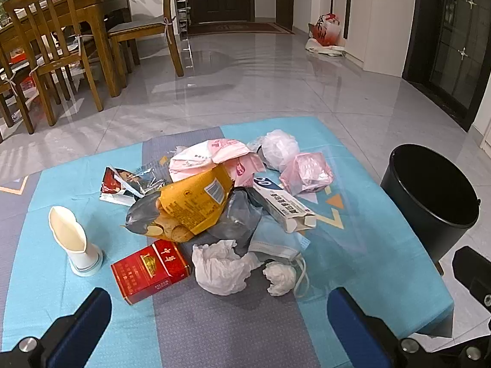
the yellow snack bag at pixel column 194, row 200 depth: 27.1 centimeters
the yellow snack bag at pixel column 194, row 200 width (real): 7.4 centimeters
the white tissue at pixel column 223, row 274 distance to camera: 28.1 centimeters
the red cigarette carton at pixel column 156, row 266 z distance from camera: 30.8 centimeters
